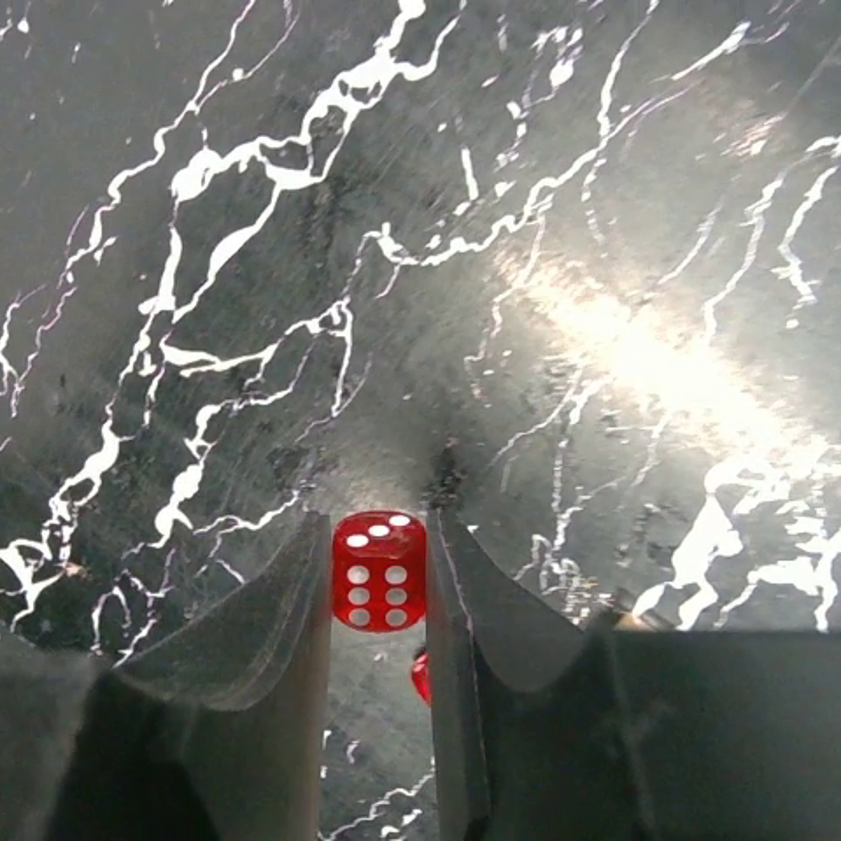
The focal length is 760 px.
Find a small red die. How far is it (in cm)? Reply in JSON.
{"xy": [377, 573], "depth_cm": 14.3}
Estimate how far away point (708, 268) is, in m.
0.253
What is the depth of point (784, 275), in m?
0.251
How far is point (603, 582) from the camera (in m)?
0.265
